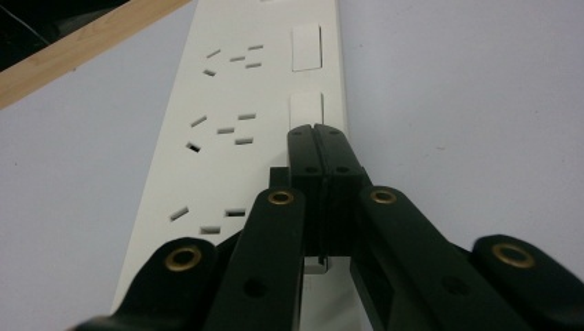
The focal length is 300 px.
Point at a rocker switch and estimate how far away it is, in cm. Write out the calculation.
Location: (307, 112)
Opposite edges: (289, 110), (321, 110)
Size in pixels = 321 - 289 = 32 px
Actual size ≈ 1.4 cm
Depth = focal length * actual size / size in pixels = 300 * 1.4 / 32 = 13.1 cm
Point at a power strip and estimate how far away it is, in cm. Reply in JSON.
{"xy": [227, 138], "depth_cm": 13.0}
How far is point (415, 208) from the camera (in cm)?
7.3
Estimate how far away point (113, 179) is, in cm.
16.6
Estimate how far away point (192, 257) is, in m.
0.063
